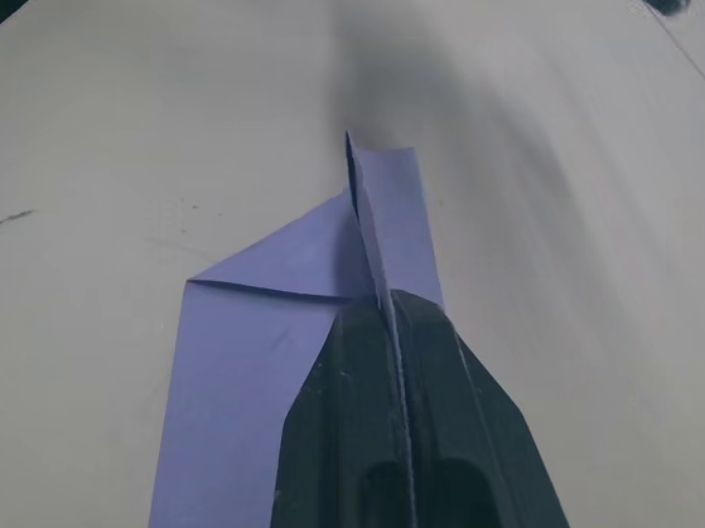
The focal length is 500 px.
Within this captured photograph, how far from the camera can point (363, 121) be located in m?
0.204

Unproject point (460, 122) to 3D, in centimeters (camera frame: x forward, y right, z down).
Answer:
(23.0, 5.1, -6.6)

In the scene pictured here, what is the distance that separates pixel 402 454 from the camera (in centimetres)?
6.1

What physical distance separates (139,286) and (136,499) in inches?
2.10

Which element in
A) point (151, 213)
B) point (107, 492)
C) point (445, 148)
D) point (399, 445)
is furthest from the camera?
point (445, 148)

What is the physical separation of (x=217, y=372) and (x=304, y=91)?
12.7 cm

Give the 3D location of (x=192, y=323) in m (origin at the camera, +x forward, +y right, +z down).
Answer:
(0.128, -0.042, 0.015)

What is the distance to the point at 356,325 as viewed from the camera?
0.254 ft

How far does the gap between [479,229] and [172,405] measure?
0.127m

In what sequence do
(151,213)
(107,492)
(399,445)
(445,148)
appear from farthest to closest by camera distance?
(445,148), (151,213), (107,492), (399,445)

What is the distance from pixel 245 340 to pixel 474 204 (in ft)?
0.374

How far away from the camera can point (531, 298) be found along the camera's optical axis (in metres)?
0.181

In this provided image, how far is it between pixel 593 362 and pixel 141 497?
0.148 metres

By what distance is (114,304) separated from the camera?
5.03 inches

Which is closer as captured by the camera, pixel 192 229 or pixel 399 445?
pixel 399 445

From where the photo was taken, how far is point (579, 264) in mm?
204

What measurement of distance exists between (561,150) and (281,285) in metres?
0.179

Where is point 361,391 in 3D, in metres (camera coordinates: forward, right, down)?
(0.065, 0.001, 0.017)

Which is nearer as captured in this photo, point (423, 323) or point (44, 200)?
point (423, 323)

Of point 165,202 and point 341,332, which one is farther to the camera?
point 165,202

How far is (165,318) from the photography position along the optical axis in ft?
0.424

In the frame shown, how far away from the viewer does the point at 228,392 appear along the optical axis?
12.0cm

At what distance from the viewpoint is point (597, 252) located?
8.41 inches
